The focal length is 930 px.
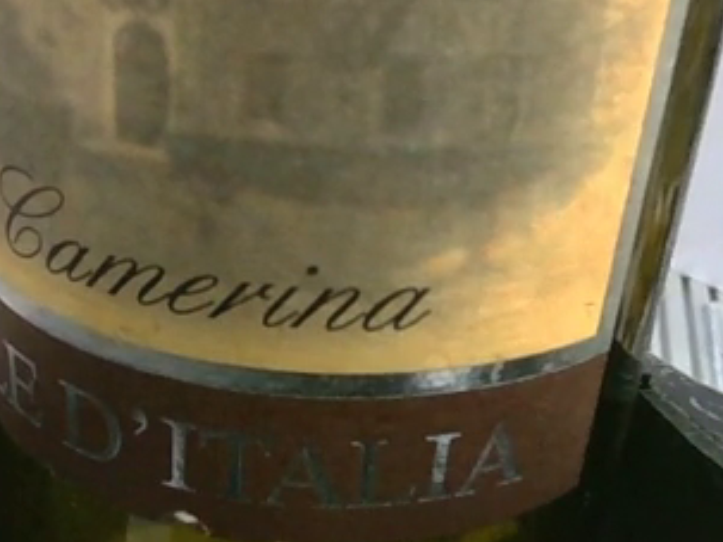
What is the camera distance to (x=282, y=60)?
6.0 cm

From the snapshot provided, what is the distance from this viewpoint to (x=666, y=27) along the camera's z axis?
0.221ft

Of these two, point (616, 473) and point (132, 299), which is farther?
point (616, 473)

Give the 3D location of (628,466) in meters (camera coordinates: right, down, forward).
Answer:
(0.032, 0.023, 0.115)

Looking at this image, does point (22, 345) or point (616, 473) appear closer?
point (22, 345)

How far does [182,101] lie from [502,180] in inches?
0.91

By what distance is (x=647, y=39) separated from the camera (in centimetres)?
6.7

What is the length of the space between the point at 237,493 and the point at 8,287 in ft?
0.082

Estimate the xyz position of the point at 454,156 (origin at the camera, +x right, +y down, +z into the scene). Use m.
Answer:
(0.006, -0.008, 0.064)

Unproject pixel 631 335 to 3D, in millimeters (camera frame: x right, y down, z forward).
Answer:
(25, 6, 87)

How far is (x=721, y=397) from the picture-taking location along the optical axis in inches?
4.23

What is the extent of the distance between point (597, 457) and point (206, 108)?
5.5 centimetres

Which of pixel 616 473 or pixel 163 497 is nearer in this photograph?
pixel 163 497

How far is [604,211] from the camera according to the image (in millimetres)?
72

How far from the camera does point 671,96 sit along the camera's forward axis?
2.82 inches

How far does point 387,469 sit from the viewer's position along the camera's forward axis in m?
0.075

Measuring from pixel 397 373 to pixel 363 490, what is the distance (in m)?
0.011

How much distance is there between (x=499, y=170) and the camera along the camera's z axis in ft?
0.217

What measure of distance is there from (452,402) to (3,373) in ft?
0.131

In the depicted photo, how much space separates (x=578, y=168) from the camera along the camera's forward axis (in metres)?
0.069
